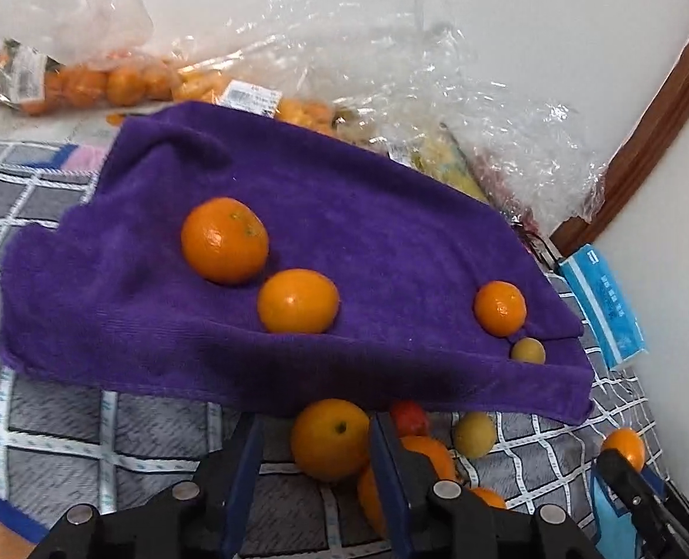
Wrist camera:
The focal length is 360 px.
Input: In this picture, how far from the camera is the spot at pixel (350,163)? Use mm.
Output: 298 mm, roughly.
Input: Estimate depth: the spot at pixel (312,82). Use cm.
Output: About 32.9 cm.
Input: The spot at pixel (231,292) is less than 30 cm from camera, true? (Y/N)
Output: Y
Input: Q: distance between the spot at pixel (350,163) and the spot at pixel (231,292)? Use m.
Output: They're about 0.181 m apart.
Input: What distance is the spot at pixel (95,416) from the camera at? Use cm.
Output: Looks like 10.0 cm.
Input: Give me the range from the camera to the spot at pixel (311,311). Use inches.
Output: About 5.9 in from the camera.
